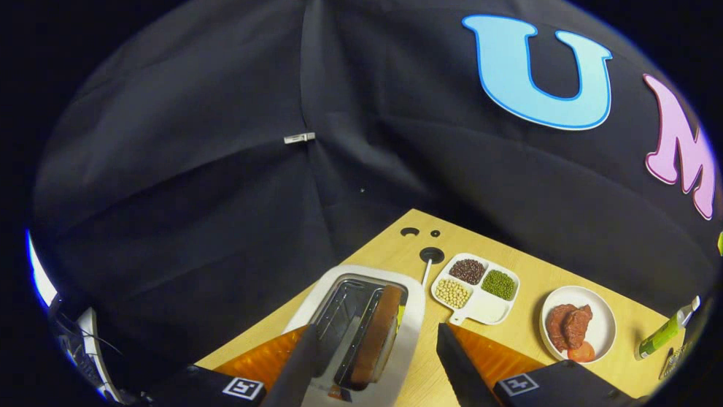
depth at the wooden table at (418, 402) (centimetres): 20.4
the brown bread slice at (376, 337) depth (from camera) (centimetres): 13.6
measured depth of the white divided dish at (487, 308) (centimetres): 33.1
